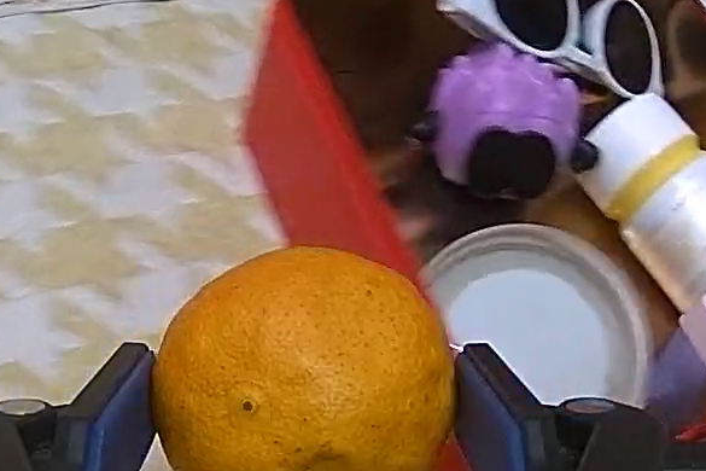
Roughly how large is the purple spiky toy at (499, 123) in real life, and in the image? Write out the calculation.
Real size ≈ 6.2 cm
Opposite edges: (432, 90), (586, 166)
Apparent size = √((586 − 432)² + (166 − 90)²) = 172 px
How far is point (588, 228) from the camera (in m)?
0.337
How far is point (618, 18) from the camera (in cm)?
35.2
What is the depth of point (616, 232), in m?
0.338
